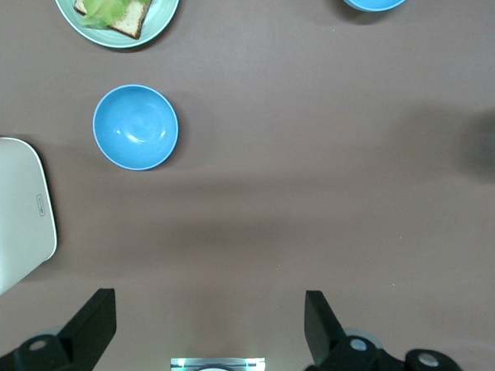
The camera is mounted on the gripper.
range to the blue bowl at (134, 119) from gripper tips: 0.44 meters.
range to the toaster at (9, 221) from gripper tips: 0.43 meters.
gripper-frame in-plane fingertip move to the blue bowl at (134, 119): Left 0.16 meters / up 0.12 meters.
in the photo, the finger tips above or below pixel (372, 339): Above.
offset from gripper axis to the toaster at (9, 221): Left 0.31 meters / down 0.03 meters.
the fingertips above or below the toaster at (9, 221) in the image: Below.
